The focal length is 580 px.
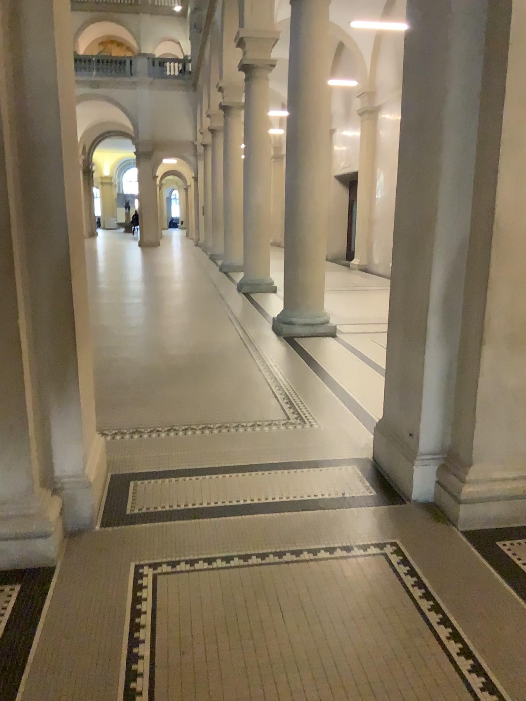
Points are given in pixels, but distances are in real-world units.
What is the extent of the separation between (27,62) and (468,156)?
6.53 feet

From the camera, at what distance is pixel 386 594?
2.37 meters

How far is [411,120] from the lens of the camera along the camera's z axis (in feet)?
10.2

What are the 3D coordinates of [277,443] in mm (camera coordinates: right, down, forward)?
(100, 682, 3938)

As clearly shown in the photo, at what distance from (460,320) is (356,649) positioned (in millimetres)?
1600

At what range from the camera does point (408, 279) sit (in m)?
3.22

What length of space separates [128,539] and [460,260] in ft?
6.88

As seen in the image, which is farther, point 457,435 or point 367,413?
point 367,413

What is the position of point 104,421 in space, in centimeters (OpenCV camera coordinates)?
(-115, 57, 423)

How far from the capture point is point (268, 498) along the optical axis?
3.18 metres

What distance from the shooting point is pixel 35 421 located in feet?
8.57

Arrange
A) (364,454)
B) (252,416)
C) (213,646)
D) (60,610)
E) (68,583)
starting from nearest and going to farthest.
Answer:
(213,646), (60,610), (68,583), (364,454), (252,416)

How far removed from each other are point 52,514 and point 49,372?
644 mm

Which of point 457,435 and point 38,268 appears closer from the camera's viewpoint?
point 38,268

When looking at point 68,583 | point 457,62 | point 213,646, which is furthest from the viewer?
point 457,62

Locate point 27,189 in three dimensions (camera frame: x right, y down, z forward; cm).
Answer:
(-98, -64, 244)

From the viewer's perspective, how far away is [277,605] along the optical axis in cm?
231

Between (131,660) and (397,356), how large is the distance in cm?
211

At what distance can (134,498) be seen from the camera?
3.18 m

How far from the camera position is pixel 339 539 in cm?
278

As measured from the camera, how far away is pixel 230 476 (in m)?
3.44

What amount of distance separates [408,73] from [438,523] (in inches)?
93.1
